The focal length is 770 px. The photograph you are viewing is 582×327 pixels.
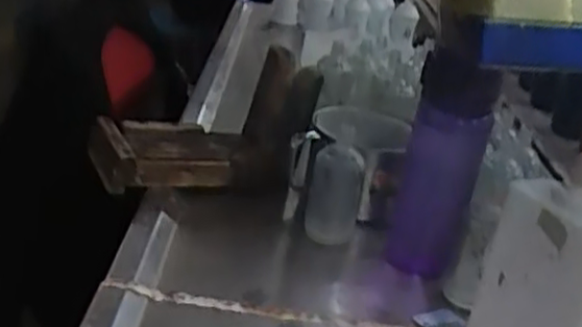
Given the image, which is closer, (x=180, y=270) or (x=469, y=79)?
(x=469, y=79)

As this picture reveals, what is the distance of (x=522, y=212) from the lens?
21.90 inches

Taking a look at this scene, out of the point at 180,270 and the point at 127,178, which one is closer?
the point at 180,270

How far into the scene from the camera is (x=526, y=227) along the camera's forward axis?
0.553 m

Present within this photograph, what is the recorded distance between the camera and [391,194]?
848 mm

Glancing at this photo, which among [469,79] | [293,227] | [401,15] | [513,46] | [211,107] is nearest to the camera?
[513,46]

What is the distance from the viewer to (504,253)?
58.0cm

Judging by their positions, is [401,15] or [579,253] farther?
[401,15]

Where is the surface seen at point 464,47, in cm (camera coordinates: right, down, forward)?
(13.9, -9.3, 61.9)

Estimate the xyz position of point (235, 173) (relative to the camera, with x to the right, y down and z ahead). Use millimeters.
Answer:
(-64, 12, 879)

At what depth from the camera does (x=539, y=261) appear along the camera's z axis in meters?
0.534

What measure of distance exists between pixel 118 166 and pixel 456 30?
39.8 centimetres

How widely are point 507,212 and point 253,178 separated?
0.378 m

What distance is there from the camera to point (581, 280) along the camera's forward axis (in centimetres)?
51.2

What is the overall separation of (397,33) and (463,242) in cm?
99.1

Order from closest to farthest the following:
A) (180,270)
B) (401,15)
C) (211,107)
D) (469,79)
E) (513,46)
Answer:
(513,46), (469,79), (180,270), (211,107), (401,15)

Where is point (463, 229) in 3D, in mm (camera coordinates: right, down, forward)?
(164, 63, 725)

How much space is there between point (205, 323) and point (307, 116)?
0.293 m

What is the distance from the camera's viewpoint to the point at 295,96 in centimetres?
89.0

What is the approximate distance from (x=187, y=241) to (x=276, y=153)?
0.620 ft

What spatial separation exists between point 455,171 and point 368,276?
13.2 centimetres

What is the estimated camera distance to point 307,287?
722 mm

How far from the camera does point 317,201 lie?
0.778 m
